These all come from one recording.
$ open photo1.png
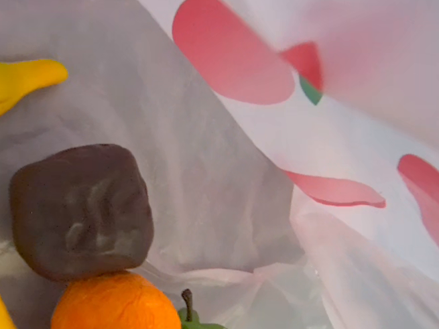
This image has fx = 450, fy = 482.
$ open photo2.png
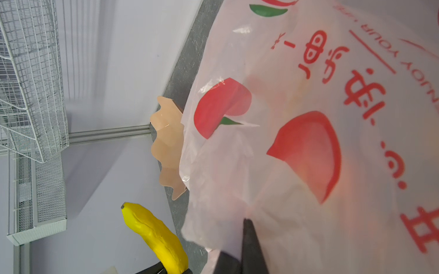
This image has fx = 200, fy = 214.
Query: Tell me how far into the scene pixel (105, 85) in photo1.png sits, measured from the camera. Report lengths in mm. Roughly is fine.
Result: About 234 mm
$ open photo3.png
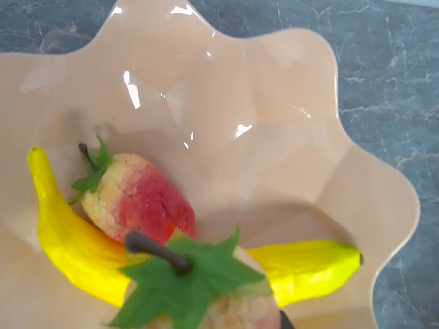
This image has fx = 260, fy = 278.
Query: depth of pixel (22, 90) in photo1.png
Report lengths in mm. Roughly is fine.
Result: About 187 mm
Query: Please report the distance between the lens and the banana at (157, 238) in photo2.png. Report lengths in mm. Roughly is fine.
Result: About 288 mm
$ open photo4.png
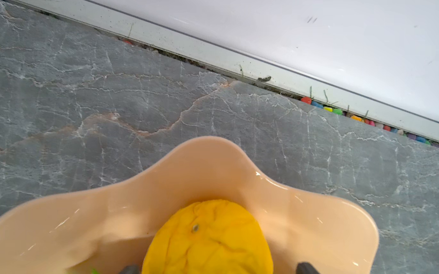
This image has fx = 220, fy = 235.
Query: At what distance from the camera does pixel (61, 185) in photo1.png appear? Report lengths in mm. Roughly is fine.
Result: About 169 mm
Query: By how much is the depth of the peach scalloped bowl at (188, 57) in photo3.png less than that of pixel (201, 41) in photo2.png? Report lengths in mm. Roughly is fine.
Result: 294 mm
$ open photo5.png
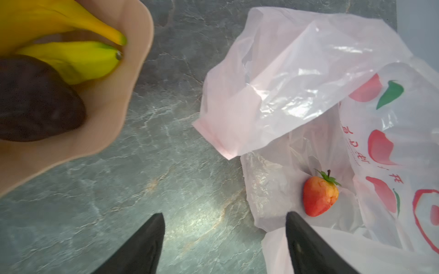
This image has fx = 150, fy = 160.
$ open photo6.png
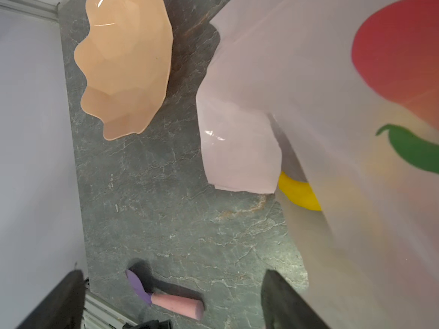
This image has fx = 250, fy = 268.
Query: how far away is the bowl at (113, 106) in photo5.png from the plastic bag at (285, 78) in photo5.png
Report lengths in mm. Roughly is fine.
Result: About 144 mm
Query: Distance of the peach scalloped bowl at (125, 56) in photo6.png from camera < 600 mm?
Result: Yes
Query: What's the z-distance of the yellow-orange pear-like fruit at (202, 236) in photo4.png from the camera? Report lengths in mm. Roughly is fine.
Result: About 103 mm
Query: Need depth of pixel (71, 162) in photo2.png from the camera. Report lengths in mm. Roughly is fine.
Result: About 765 mm
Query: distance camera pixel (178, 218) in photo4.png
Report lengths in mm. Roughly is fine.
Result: About 115 mm
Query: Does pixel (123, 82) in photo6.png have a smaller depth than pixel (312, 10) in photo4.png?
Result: No
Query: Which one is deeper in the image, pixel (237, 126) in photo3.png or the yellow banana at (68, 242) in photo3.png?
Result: Pixel (237, 126) in photo3.png
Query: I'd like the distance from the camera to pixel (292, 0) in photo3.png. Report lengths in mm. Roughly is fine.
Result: About 237 mm
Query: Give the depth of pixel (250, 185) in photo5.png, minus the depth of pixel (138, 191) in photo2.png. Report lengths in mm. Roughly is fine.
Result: -564 mm
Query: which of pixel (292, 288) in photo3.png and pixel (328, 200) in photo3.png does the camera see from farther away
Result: Pixel (328, 200) in photo3.png
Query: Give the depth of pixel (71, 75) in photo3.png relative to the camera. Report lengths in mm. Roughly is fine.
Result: About 147 mm
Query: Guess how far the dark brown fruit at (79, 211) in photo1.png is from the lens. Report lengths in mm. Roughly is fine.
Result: About 169 mm
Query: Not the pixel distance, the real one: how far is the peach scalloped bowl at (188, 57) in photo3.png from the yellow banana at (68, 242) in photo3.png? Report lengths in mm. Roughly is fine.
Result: About 121 mm
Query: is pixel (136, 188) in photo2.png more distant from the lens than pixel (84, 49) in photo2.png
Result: Yes
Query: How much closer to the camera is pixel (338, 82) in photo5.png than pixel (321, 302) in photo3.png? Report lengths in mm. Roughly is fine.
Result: 49 mm
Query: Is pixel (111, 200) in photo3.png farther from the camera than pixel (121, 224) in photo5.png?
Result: No
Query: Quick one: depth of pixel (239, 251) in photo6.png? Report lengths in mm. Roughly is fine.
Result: About 391 mm
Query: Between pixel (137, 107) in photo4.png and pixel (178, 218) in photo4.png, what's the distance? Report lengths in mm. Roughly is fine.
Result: About 99 mm
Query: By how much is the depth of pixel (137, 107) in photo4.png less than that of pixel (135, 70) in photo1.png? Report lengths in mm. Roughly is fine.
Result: 71 mm
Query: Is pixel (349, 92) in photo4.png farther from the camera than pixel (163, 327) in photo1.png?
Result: Yes
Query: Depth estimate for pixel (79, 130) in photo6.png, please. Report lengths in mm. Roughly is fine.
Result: About 579 mm
